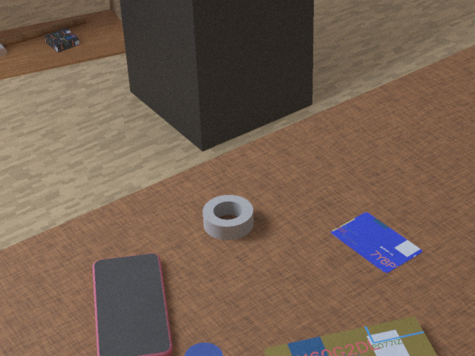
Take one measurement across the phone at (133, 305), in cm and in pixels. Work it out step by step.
True size ≈ 6.9 cm
Endpoints: (95, 308), (165, 304)
Size in pixels = sqrt((165 - 95)^2 + (308 - 304)^2) = 70 px
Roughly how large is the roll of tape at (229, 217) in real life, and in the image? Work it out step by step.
True size ≈ 5.3 cm
Endpoints: (203, 217), (252, 217)
Size in pixels = 252 - 203 = 49 px
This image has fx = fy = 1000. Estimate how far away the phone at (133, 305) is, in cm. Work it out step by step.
Distance from the camera = focal length * true size / size in pixels = 1000 * 6.9 / 70 = 98.6 cm
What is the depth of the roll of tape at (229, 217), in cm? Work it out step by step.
Distance from the camera = focal length * true size / size in pixels = 1000 * 5.3 / 49 = 108.2 cm
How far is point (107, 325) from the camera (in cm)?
96.4
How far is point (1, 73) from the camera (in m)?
2.937
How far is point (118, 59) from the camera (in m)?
2.992
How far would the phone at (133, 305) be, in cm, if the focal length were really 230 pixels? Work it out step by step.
Distance from the camera = focal length * true size / size in pixels = 230 * 6.9 / 70 = 22.7 cm
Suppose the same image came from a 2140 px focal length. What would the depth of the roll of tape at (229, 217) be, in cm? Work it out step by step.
Distance from the camera = focal length * true size / size in pixels = 2140 * 5.3 / 49 = 231.5 cm
